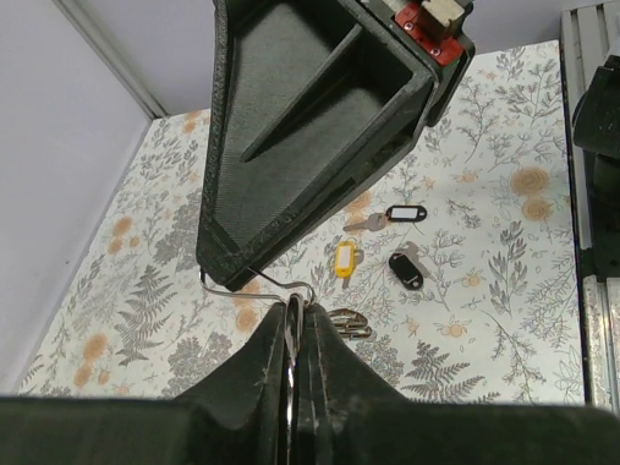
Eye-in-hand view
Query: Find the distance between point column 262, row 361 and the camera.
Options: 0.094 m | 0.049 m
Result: 0.094 m
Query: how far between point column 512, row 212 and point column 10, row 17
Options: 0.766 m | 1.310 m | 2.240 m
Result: 0.766 m
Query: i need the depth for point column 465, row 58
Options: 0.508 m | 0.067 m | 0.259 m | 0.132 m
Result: 0.132 m
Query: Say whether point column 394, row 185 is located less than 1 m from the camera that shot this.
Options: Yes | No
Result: Yes
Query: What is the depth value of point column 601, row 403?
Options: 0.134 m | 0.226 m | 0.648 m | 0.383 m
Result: 0.383 m
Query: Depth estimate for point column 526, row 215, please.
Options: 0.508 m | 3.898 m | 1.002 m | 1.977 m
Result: 0.508 m
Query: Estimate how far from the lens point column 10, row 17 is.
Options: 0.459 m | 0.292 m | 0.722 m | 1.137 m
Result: 0.722 m
